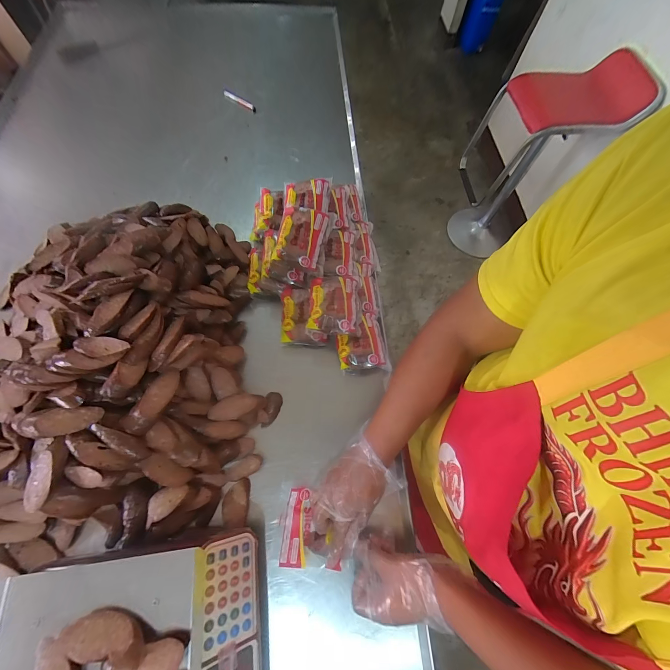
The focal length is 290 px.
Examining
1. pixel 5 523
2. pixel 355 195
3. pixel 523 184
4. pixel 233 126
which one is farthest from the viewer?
pixel 523 184

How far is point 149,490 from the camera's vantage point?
0.50 metres

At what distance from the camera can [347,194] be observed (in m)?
0.74

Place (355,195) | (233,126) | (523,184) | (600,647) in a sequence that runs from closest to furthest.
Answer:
(600,647) → (355,195) → (233,126) → (523,184)

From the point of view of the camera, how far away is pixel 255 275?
2.168ft

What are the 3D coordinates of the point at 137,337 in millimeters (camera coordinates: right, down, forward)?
(-332, 5, 484)

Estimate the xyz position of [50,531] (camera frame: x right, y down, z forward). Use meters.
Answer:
(-0.492, 0.340, 0.497)

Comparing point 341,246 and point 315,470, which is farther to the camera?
point 341,246

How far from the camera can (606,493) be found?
0.21 metres

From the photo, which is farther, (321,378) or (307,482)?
(321,378)

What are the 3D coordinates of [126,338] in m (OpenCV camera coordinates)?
(-0.343, 0.006, 0.473)

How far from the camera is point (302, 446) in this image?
57.4 cm

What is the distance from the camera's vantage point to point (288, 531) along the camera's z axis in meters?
0.50

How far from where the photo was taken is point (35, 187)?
1377 mm

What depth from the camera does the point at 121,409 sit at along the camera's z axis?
476 mm

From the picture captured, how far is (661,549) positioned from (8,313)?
1.03 metres

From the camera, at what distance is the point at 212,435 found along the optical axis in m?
0.53

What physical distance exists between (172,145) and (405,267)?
131.6 cm

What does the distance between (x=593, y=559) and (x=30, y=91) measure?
208.2 centimetres

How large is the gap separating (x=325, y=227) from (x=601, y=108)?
1.54m

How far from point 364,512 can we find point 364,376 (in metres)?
0.25

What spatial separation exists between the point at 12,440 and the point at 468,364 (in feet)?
2.34

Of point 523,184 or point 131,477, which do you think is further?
point 523,184
